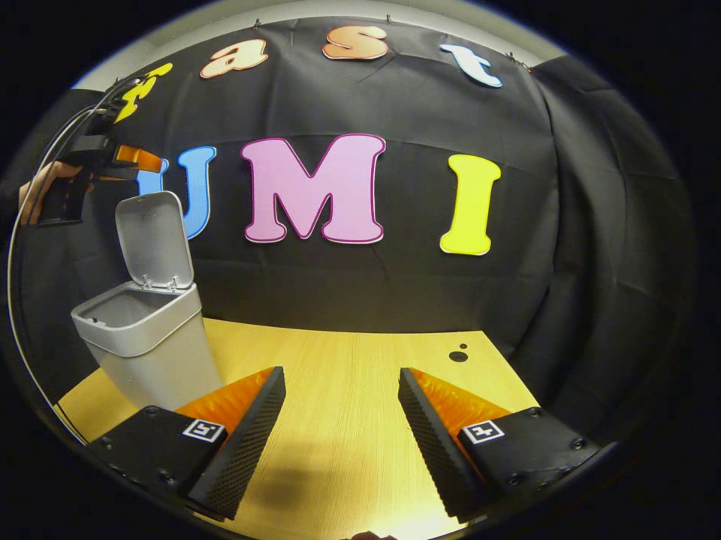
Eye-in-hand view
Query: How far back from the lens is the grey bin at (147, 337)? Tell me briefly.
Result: It's about 7.8 inches away.
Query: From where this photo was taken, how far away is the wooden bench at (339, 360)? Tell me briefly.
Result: About 24.1 inches.
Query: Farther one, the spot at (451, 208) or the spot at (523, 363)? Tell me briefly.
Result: The spot at (523, 363) sits farther back.
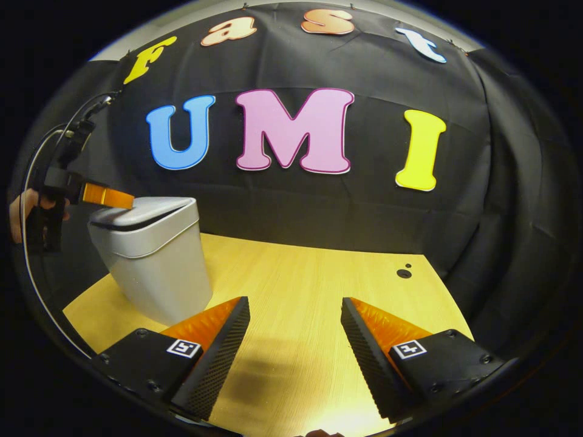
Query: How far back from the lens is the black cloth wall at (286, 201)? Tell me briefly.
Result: It's about 26.0 inches away.
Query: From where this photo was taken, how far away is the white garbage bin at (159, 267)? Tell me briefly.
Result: About 10.2 inches.
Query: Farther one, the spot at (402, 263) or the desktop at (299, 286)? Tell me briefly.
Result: The spot at (402, 263) sits farther back.
